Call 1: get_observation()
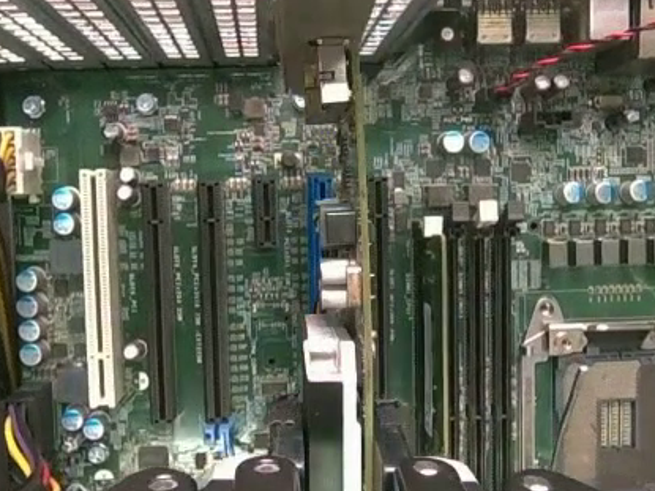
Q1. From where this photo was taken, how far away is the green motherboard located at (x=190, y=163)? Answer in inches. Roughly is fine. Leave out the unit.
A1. 9

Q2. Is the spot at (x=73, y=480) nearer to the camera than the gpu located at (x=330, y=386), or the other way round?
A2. gpu located at (x=330, y=386)

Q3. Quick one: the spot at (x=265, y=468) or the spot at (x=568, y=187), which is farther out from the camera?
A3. spot at (x=568, y=187)

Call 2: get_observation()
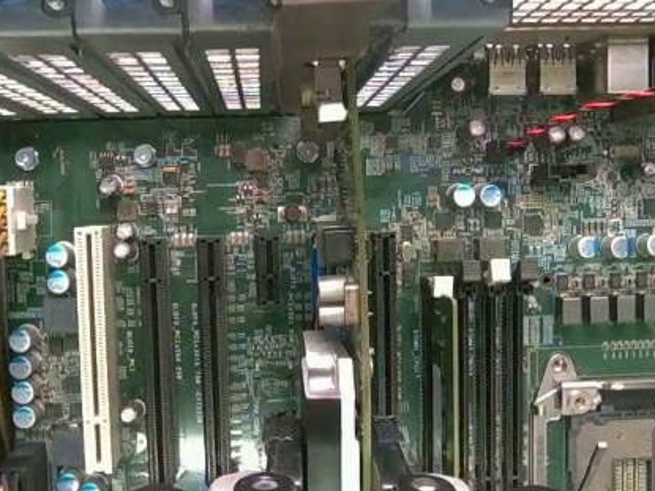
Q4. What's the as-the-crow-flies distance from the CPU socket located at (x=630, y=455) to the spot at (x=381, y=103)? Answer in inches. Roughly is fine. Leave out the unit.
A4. 6

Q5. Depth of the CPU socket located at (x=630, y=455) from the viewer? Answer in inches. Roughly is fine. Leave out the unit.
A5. 10

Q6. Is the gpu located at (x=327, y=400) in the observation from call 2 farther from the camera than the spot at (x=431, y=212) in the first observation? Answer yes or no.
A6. No

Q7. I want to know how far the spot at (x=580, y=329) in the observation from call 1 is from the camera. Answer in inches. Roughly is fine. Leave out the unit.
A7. 10

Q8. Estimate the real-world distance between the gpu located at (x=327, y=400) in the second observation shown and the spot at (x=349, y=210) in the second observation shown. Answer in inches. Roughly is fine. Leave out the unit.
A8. 4

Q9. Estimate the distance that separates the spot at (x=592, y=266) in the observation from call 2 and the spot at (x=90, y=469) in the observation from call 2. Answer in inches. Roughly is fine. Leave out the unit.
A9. 8

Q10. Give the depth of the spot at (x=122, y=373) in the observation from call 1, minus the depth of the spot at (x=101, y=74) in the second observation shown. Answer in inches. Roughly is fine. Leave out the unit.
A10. 3

